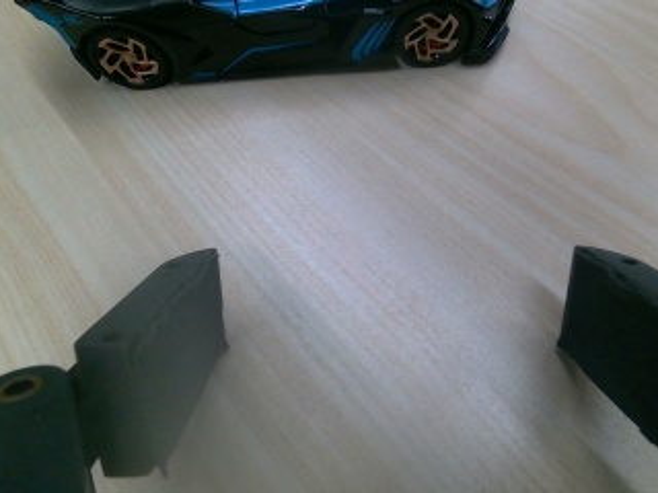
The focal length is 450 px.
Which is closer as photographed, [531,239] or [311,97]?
[531,239]

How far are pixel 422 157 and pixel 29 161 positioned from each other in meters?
0.12

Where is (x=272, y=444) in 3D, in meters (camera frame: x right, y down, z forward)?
(-0.012, 0.042, 0.095)

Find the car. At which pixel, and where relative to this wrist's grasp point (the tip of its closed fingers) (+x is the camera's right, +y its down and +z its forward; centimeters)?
(268, 31), offset (-3.2, -6.8, 1.7)

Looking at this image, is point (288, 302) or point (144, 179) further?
point (144, 179)

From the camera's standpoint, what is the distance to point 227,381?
10.2cm

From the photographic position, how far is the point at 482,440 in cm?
9.1

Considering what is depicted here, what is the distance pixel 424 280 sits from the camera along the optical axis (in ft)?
0.36

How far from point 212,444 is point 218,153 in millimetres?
78

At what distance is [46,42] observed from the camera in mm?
160

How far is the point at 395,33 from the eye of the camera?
0.431ft

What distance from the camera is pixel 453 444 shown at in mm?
92

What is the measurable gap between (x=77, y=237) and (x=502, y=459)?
11.7 centimetres

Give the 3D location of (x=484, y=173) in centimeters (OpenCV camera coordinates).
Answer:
(4.3, -2.0, 12.2)

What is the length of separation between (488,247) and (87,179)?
113 mm

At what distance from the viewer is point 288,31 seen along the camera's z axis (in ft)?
0.42

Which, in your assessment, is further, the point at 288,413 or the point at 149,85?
the point at 149,85

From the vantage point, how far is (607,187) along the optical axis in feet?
0.38
